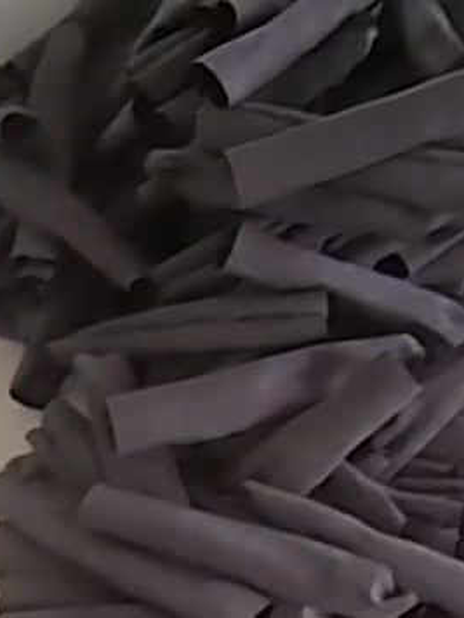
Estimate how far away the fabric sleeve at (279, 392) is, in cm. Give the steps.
Opposite edges: (112, 430), (422, 351)
Real size ≈ 18.1 cm
Apparent size = √((422 - 112)² + (430 - 351)²) = 320 px
Focal length ≈ 1010 px
Depth = focal length × real size / apparent size = 1010 × 18.1 / 320 = 57.1 cm
